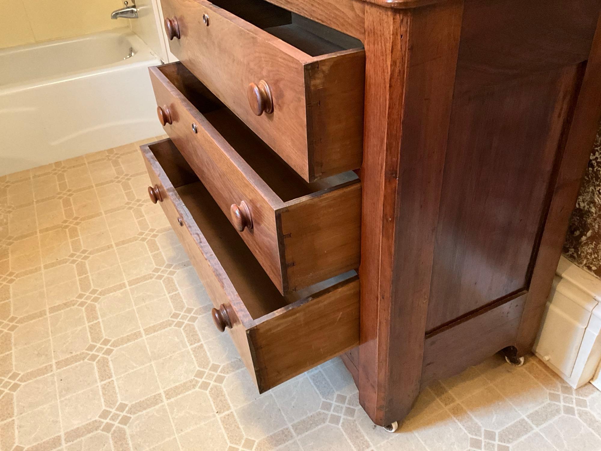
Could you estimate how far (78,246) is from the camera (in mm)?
1395

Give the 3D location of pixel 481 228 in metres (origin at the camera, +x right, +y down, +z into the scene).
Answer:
(0.28, 0.00, 0.73)

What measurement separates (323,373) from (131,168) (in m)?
1.14

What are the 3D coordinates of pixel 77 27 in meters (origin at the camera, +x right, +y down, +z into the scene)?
(-1.05, -0.94, 2.20)

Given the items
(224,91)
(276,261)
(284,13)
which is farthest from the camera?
(284,13)

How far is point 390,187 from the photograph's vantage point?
0.58 m

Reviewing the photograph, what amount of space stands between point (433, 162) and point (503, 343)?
0.52 meters

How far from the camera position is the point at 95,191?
1629mm

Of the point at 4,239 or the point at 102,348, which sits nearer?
the point at 102,348

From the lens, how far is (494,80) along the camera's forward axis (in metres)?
0.58

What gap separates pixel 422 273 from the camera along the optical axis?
693 mm

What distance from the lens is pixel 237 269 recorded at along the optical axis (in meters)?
0.98

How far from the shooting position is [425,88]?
0.52 meters

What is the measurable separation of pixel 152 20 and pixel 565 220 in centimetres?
169

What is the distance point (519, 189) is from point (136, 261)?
102 centimetres

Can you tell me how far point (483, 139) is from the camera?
63cm

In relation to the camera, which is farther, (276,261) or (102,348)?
(102,348)

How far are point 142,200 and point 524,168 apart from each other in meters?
1.22

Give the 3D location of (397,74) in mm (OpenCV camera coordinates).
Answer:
(105, -162, 502)

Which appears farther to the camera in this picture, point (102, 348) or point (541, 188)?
point (102, 348)

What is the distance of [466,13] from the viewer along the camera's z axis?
50 cm

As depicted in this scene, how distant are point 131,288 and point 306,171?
0.82m

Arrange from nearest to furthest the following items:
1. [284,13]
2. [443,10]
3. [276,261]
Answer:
[443,10], [276,261], [284,13]
